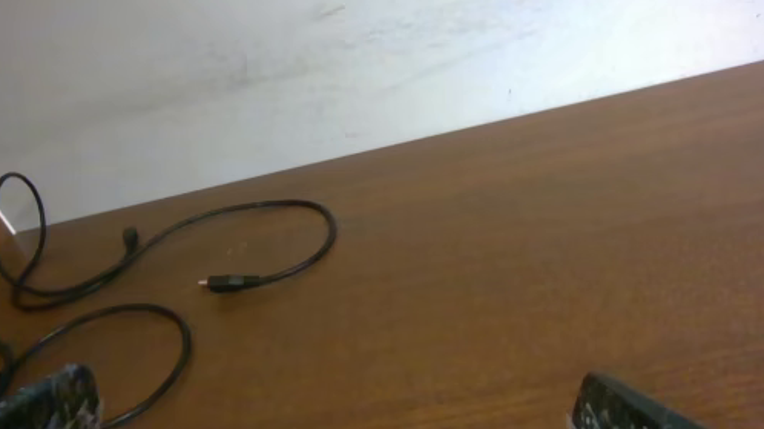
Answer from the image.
tool tip to the small plug located at (x=220, y=284) along axis	29.0 centimetres
lateral move to align with the small plug located at (x=220, y=284)	left: 10.9 centimetres
